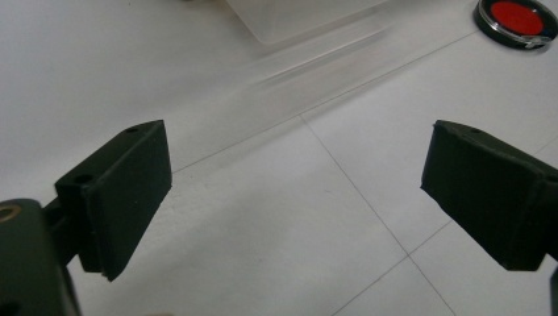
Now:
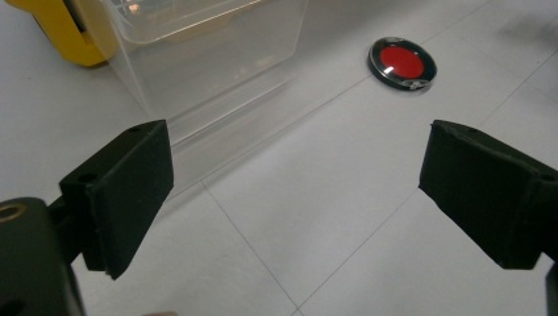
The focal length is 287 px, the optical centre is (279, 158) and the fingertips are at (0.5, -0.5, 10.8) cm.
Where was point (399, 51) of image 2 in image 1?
[513, 7]
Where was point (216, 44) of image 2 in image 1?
out of view
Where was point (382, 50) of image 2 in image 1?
[493, 5]
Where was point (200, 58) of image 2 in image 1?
out of view
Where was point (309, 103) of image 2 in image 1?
[411, 52]
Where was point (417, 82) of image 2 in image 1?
[538, 38]
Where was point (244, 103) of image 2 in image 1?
[340, 45]
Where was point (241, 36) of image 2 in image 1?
out of view
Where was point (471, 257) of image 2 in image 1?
out of view
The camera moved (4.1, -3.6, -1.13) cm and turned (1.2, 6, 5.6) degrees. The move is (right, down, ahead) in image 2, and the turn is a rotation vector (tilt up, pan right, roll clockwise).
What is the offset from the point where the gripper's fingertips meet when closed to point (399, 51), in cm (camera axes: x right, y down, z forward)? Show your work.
Match in image 1: (513, 7)
Lens distortion: small
Corrected for the turn = (513, 7) rotated by (-1.2, -6, -5.6) degrees = (451, 6)
Parallax in x = 451 − 399 = 52 px
Pixels from centre = 451 − 279 = 172 px
Depth = (focal length × move right − pixels from centre × move ahead) / parallax = (287 × 4.1 − 172 × (-1.13)) / 52 = (1176.7 − (-194.36)) / 52 = 1371.06 / 52 = 26.4 cm
Right of the camera = (x − centre x) × depth / focal length = (399 − 279) × 26.4 / 287 = 11.0 cm
Down from the camera = (y − centre y) × depth / focal length = (51 − 158) × 26.4 / 287 = -9.8 cm
From the fingertips = (right, down, depth) − fingertips = (11.0, -9.8, 26.4) − (0.5, -0.5, 10.8) = (10.5, -9.3, 15.6) cm
Is that point where the fingertips would close? no
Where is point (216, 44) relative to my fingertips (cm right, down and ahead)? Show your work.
Match in image 1: out of view, so can't triangulate
Depth ≈ 18.5 cm
Right of the camera = (x − centre x) × depth / focal length = (216 − 279) × 18.5 / 287 = -4.1 cm
Down from the camera = (y − centre y) × depth / focal length = (44 − 158) × 18.5 / 287 = -7.3 cm
From the fingertips = (right, down, depth) − fingertips = (-4.1, -7.3, 18.5) − (0.5, -0.5, 10.8) = (-4.6, -6.8, 7.7) cm
Is that point where the fingertips would close? no
